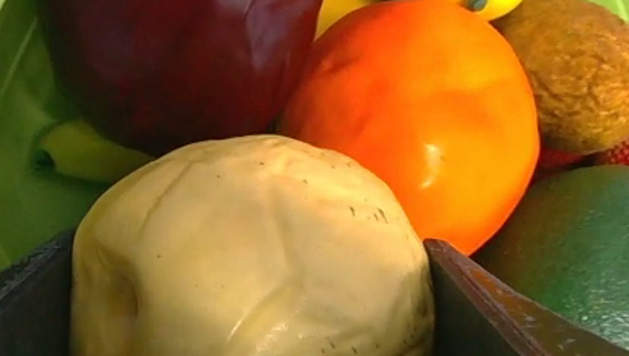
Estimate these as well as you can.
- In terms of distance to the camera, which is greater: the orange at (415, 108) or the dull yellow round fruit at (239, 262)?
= orange
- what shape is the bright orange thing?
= it's roundish, with a smooth and slightly lumpy surface.
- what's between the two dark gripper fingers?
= the pale yellow lumpy thing
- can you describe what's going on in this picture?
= it's a close-up of a bunch of colourful fruit or veg crowded together, possibly fake ones. there's a pale yellow one at the front, with maroon, orange, brown and green ones behind and beside it. some bright green shows around the edges.
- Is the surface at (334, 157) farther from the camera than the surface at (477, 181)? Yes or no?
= No
